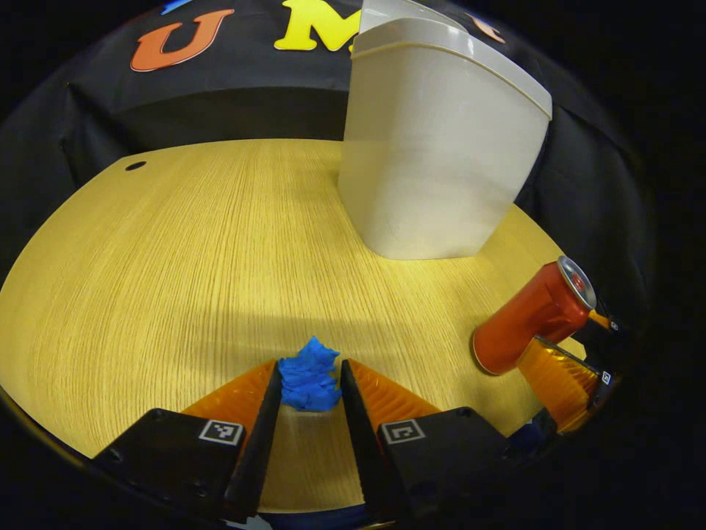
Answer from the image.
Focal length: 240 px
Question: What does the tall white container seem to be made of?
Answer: Smooth plastic

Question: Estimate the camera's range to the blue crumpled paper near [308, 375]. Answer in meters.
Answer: Somewhere near 0.114 m.

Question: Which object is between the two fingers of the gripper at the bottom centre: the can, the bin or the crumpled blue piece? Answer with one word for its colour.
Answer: Blue

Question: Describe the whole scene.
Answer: A gripper with black and orange fingers holds a small crumpled item above a light wood-grain table. A tall white bin stands toward the back, and a second gripper is by a red can on the right. Behind the table is black fabric with colourful letters on it.

